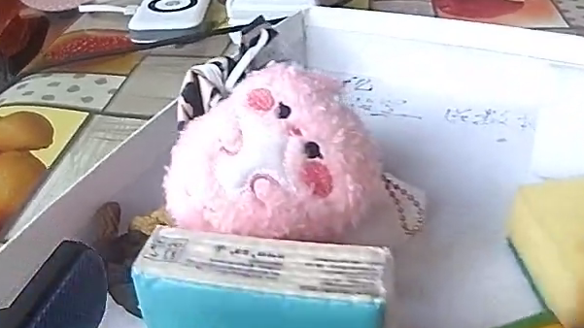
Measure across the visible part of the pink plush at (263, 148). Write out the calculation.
Actual size ≈ 6.9 cm
Opposite edges: (175, 141), (380, 159)
Size in pixels = √((380 - 175)² + (159 - 141)²) = 206 px
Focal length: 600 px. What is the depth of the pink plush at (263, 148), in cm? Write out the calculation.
Depth = focal length × actual size / size in pixels = 600 × 6.9 / 206 = 20.1 cm
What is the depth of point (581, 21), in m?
0.460
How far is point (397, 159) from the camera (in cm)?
29.2
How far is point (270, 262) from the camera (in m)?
0.160
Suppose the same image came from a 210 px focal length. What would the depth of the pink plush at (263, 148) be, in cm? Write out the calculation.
Depth = focal length × actual size / size in pixels = 210 × 6.9 / 206 = 7.0 cm
